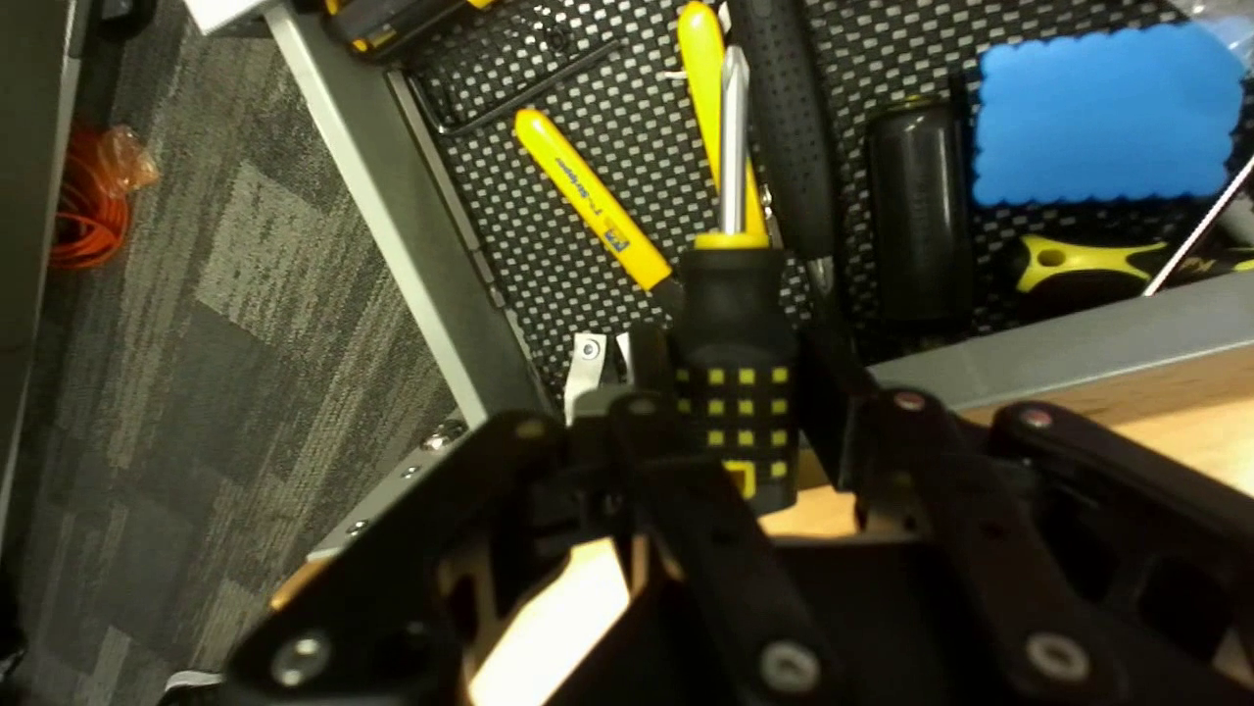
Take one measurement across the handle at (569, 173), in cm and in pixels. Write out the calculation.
Physical span ≈ 8.2 cm
Endpoints: (518, 111), (658, 281)
Span in pixels = √((658 - 518)² + (281 - 111)²) = 220 px
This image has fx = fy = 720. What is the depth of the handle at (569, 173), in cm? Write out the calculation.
Depth = focal length · physical span / span in pixels = 720 · 8.2 / 220 = 26.8 cm
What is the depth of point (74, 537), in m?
1.685
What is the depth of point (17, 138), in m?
0.987
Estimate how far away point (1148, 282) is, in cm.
22.2
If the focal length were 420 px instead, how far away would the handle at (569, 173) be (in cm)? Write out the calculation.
Depth = focal length · physical span / span in pixels = 420 · 8.2 / 220 = 15.7 cm
